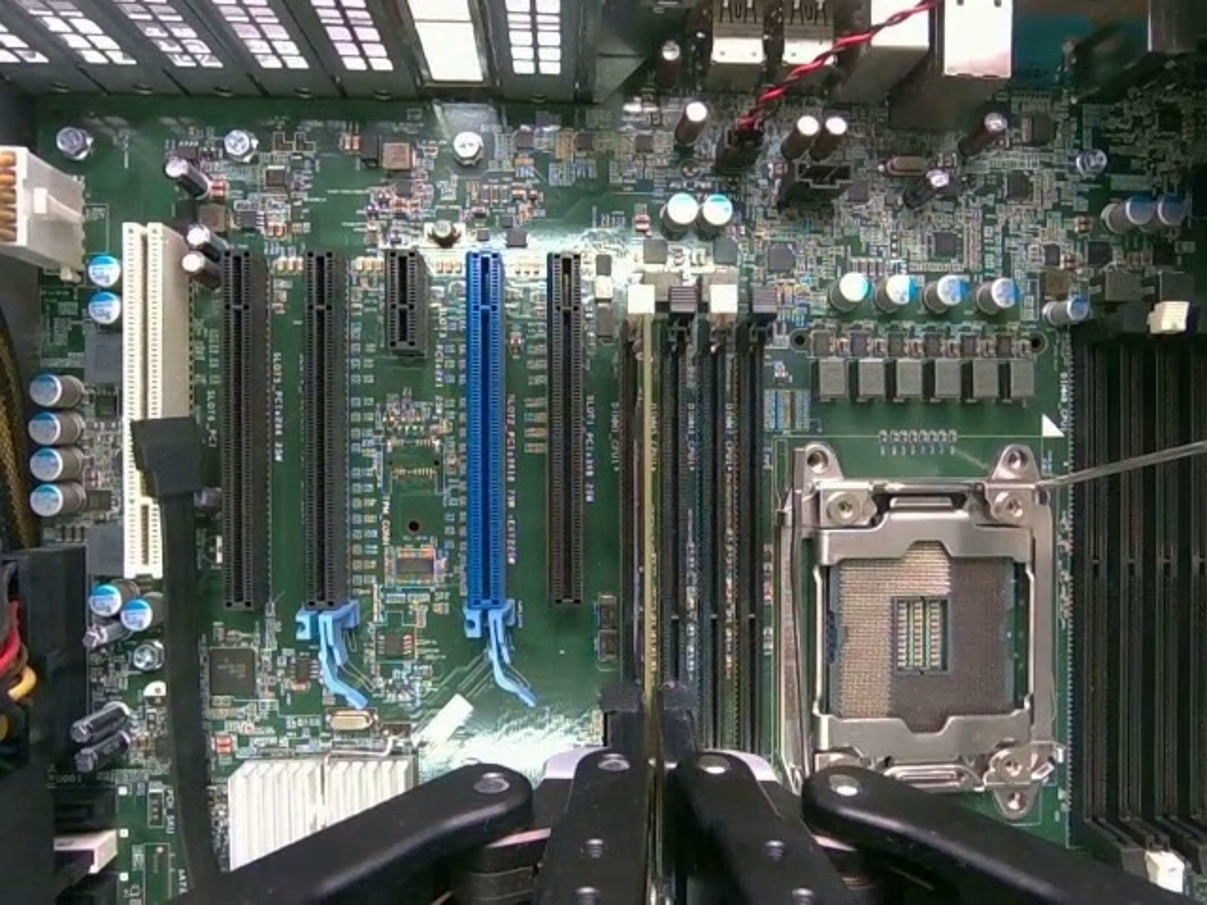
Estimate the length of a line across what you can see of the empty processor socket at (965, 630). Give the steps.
Physical size ≈ 7.0 cm
Endpoints: (808, 629), (1055, 632)
Apparent size = √((1055 − 808)² + (632 − 629)²) = 247 px
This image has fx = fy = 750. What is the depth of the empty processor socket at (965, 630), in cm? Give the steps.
Distance from the camera = focal length × physical size ÷ apparent size = 750 × 7.0 ÷ 247 = 21.3 cm
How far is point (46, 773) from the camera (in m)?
0.17
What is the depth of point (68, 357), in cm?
19.0
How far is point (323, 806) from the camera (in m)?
0.19
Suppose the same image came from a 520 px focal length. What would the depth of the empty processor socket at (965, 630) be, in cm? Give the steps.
Distance from the camera = focal length × physical size ÷ apparent size = 520 × 7.0 ÷ 247 = 14.7 cm
